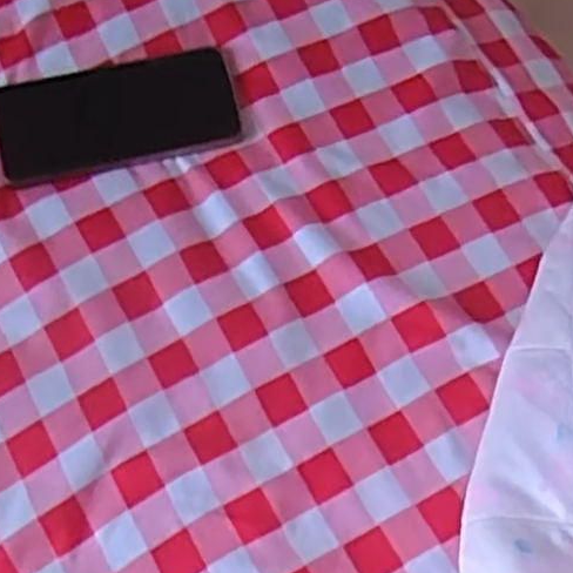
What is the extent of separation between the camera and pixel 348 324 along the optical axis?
55.4 centimetres

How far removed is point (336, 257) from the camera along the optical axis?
1.862 ft

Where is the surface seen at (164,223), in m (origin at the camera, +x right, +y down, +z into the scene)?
(-0.079, -0.041, 0.572)

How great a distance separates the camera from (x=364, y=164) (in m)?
0.602

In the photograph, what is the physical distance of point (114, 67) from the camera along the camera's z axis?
61.7cm

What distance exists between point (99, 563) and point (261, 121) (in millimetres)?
307

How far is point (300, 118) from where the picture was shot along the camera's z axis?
61.5 cm

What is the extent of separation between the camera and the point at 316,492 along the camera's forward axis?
0.516 metres

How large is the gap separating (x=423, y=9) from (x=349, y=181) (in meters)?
0.153

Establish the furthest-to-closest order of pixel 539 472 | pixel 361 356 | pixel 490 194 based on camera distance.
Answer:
pixel 490 194 → pixel 361 356 → pixel 539 472

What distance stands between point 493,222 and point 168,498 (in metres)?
0.276

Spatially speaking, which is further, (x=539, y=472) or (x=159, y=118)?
(x=159, y=118)

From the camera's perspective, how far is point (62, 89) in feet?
1.993

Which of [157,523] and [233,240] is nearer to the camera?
[157,523]

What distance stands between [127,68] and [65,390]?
0.232 meters

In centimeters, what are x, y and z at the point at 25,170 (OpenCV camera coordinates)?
(-17.5, -7.7, 58.5)

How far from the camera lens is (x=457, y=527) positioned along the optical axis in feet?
1.678

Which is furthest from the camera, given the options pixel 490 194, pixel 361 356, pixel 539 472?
pixel 490 194

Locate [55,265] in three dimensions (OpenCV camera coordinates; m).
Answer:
(-0.148, -0.013, 0.559)

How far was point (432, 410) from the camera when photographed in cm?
53.6

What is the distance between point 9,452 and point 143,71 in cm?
27.6

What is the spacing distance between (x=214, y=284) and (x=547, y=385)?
0.209 metres

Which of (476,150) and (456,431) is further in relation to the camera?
(476,150)
